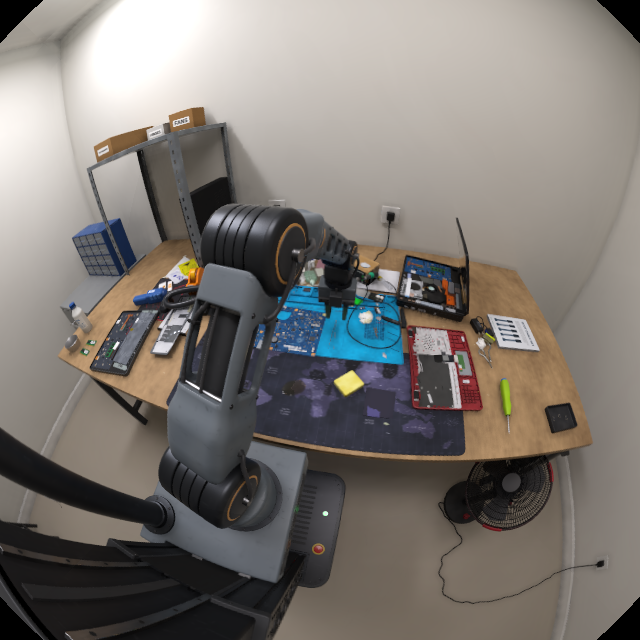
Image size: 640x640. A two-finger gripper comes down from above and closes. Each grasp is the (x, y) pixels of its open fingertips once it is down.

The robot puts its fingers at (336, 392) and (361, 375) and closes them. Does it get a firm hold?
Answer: Yes

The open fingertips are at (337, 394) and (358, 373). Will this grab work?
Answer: Yes

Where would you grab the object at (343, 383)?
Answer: [[334, 391], [361, 375]]

